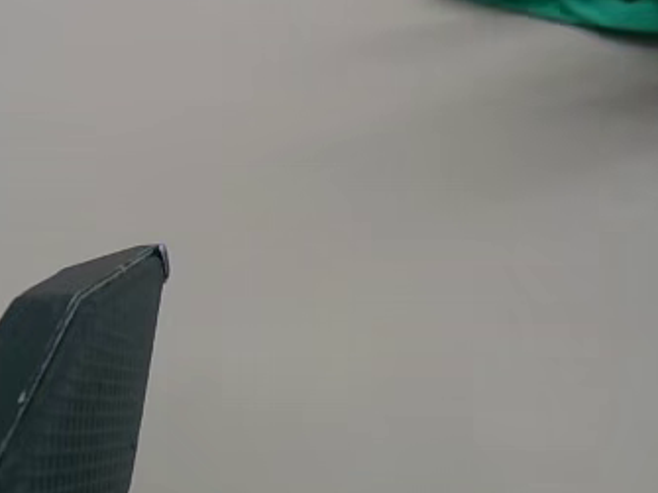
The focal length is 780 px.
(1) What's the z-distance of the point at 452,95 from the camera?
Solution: About 30.0 centimeters.
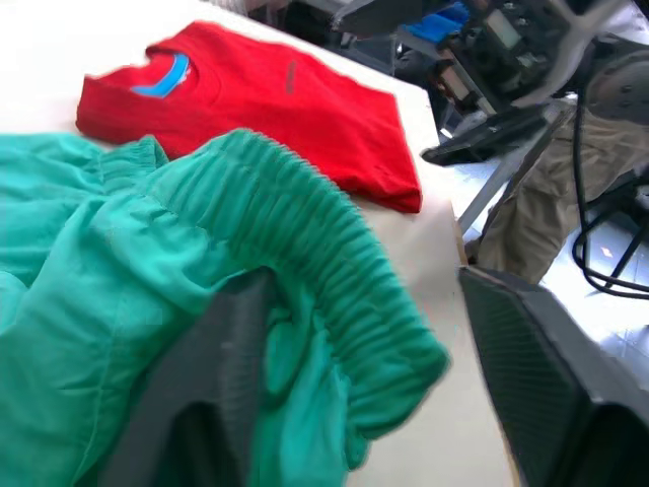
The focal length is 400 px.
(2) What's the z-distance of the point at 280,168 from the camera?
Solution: About 10.1 centimeters.
